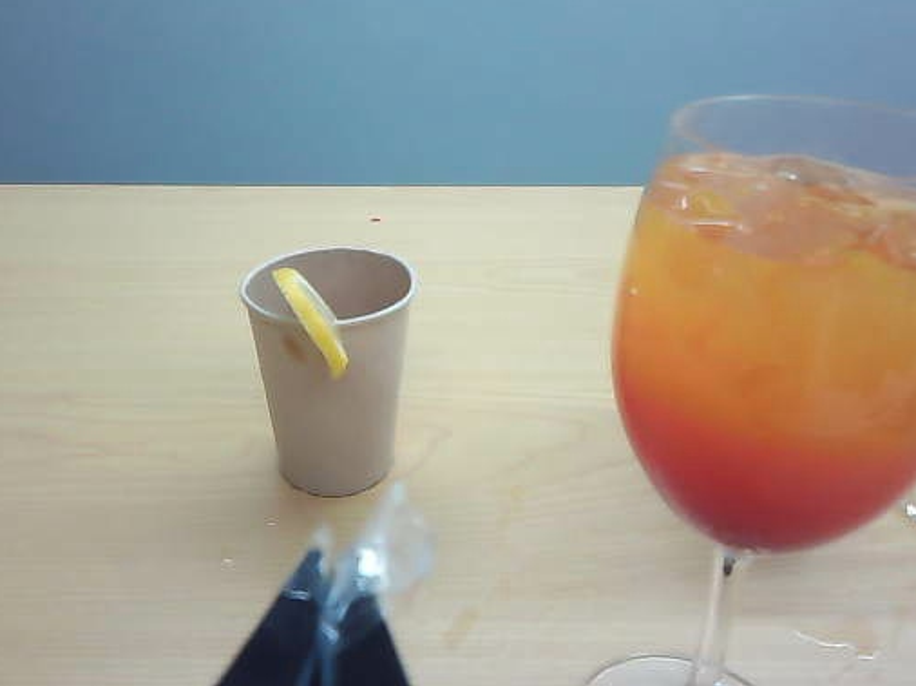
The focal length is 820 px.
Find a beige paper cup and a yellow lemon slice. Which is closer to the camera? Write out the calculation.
Beige paper cup: at (333, 400), depth ≈ 33.8 cm
Yellow lemon slice: at (310, 321), depth ≈ 30.2 cm
Compare the depths: 30.2 < 33.8
Closer: yellow lemon slice
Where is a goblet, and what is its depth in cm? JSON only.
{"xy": [793, 362], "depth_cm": 16.0}
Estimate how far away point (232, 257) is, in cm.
59.9
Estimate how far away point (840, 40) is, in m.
0.693
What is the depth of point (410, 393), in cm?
44.1
